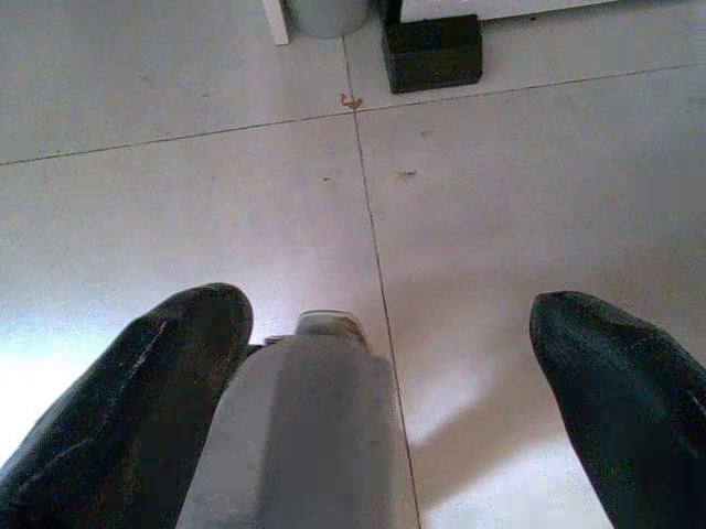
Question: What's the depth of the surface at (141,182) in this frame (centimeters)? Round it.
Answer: approximately 52 cm

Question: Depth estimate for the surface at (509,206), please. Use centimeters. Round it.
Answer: approximately 53 cm

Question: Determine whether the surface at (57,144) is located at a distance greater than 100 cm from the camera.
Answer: no

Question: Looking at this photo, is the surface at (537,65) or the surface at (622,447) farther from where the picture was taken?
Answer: the surface at (537,65)

